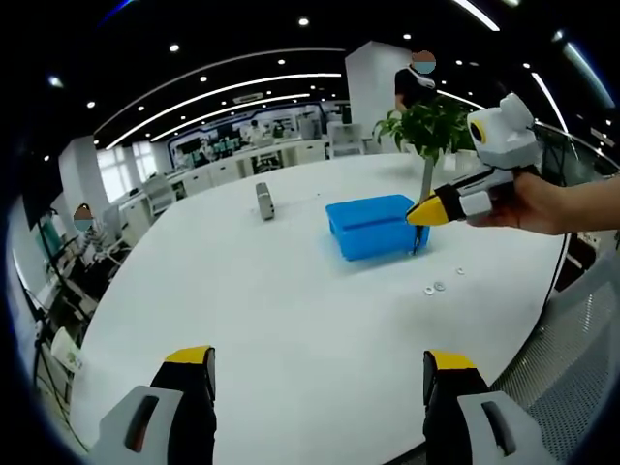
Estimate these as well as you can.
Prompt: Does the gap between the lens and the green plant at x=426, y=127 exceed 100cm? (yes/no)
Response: no

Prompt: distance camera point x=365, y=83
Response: 244.6cm

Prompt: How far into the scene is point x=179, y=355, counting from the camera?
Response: 7.6cm

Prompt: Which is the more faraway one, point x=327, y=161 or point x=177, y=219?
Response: point x=327, y=161

